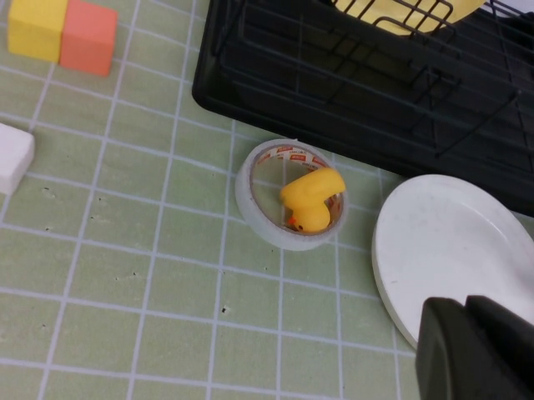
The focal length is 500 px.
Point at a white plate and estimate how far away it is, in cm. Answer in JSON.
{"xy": [447, 241], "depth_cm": 47.8}
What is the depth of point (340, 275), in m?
0.411
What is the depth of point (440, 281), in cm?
44.9
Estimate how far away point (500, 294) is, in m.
0.468
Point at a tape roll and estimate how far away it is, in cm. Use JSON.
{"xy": [292, 150], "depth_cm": 44.0}
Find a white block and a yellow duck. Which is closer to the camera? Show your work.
White block: at (17, 143), depth ≈ 33.3 cm
Yellow duck: at (304, 196), depth ≈ 39.5 cm
Comparison: 33.3 < 39.5
Closer: white block
